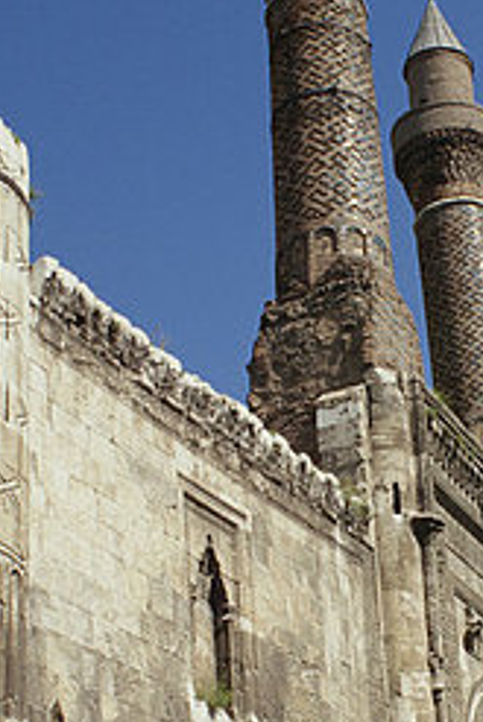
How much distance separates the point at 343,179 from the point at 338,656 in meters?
6.07

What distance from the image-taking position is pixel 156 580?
1069 centimetres

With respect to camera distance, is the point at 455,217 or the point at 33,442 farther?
the point at 455,217

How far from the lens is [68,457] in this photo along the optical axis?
9.97 meters

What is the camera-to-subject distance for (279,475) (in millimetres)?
13108

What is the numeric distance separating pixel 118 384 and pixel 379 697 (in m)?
4.92

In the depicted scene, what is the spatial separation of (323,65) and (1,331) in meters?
9.94

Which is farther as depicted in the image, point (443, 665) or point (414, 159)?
point (414, 159)

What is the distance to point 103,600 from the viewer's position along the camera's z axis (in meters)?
9.89

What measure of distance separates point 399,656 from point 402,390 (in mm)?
2857

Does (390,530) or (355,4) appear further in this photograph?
(355,4)

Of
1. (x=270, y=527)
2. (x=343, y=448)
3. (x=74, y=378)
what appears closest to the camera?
(x=74, y=378)

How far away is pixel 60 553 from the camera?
31.2 ft

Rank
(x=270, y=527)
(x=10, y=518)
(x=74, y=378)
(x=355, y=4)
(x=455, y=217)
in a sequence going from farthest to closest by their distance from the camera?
(x=455, y=217)
(x=355, y=4)
(x=270, y=527)
(x=74, y=378)
(x=10, y=518)

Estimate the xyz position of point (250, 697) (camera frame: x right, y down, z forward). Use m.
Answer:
(0.07, 2.57, 11.67)

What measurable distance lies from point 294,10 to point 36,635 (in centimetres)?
1150

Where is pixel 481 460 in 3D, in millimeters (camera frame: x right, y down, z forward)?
(2796, 1159, 17852)

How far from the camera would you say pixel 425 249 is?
76.1ft

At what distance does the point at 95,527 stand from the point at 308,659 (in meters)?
3.55

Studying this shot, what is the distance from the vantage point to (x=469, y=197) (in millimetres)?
23303

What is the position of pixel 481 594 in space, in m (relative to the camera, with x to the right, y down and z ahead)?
(2.72, 2.65, 17.32)

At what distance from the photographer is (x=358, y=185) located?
17426mm

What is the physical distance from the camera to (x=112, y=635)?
389 inches
